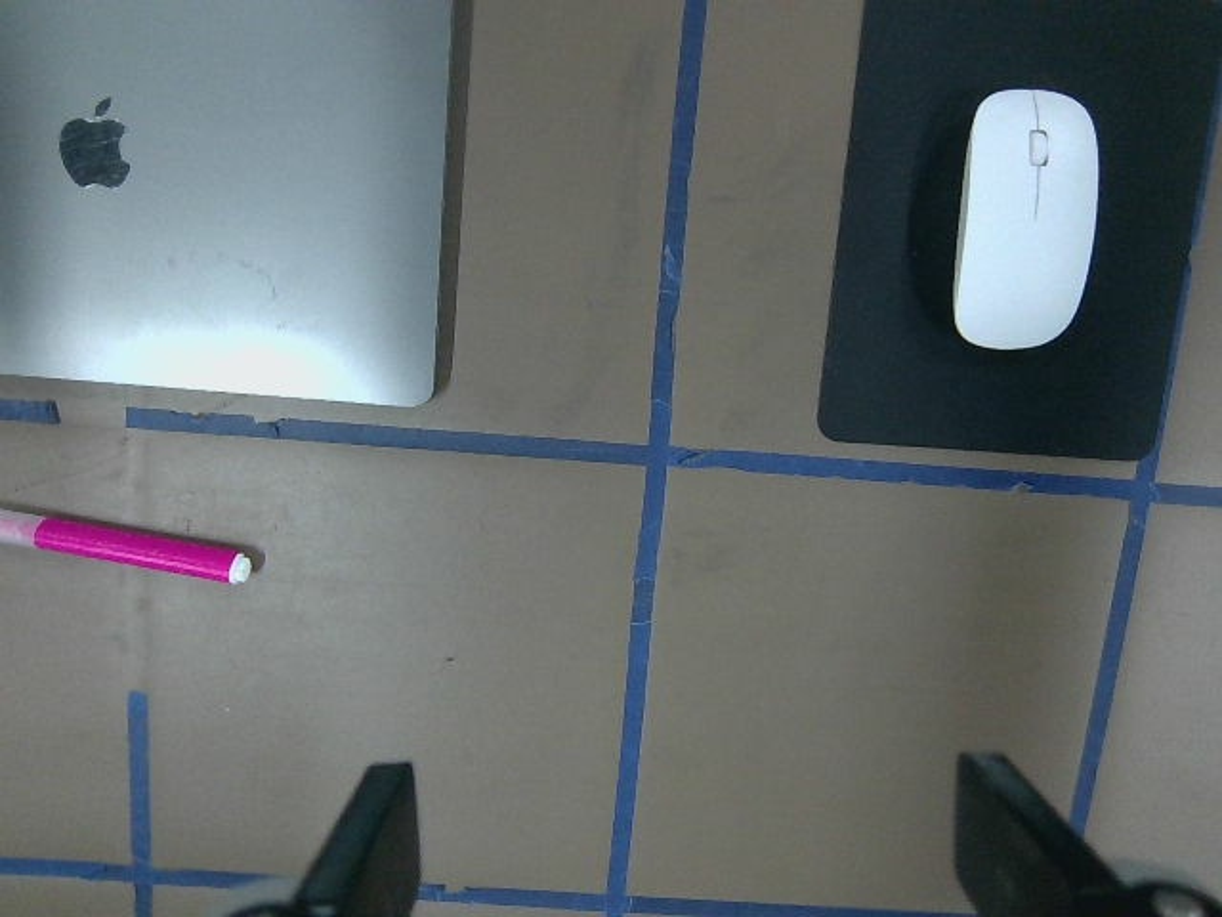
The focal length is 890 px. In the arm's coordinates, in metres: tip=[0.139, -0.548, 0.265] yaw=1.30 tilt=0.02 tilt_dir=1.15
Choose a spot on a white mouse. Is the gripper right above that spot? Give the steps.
White mouse: at (1028, 199)
Spot straight below the gripper: (630, 514)
Offset right in the picture ≈ 0.173 m
Offset up in the picture ≈ 0.140 m
Picture right, in the arm's axes = (cos(yaw), sin(yaw)) = (cos(1.30), sin(1.30)) = (0.267, 0.964)
Picture up, in the arm's axes = (-sin(yaw), cos(yaw)) = (-0.964, 0.267)
Move = offset right × picture right + offset up × picture up = 0.173 × (0.267, 0.964) + 0.140 × (-0.964, 0.267) = (-0.089, 0.204) m
Goal = tip + move = (0.139, -0.548) + (-0.089, 0.204) = (0.050, -0.344) m
Distance to move = √((-0.089)² + 0.204²) = 0.223 m
Lined up (within 0.02 m)? 0.223 ≥ 0.02, so no
